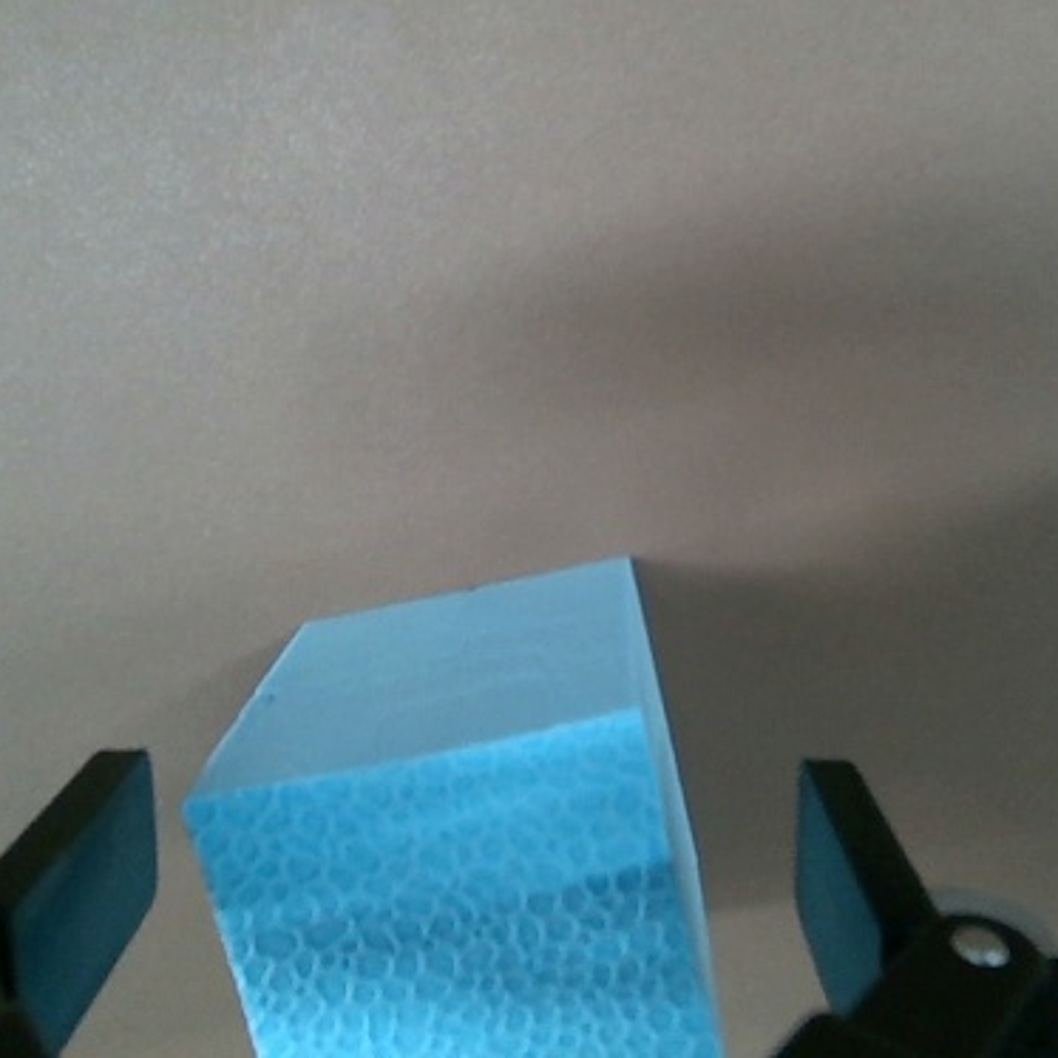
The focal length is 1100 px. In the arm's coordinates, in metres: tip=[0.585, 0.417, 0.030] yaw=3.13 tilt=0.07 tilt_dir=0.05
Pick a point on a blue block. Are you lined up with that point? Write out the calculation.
Blue block: at (466, 860)
Spot straight below the gripper: (485, 781)
Offset right in the picture ≈ 0.001 m
Offset up in the picture ≈ 0.004 m
Picture right, in the arm's axes = (cos(yaw), sin(yaw)) = (cos(3.13), sin(3.13)) = (-1.000, 0.012)
Picture up, in the arm's axes = (-sin(yaw), cos(yaw)) = (-0.012, -1.000)
Move = offset right · picture right + offset up · picture up = 0.001 · (-1.000, 0.012) + 0.004 · (-0.012, -1.000) = (-0.001, -0.004) m
Target = tip + move = (0.585, 0.417) + (-0.001, -0.004) = (0.584, 0.413) m
Length of the move = √((-0.001)² + (-0.004)²) = 0.004 m
Lined up (within 0.02 m)? 0.004 < 0.02, so yes
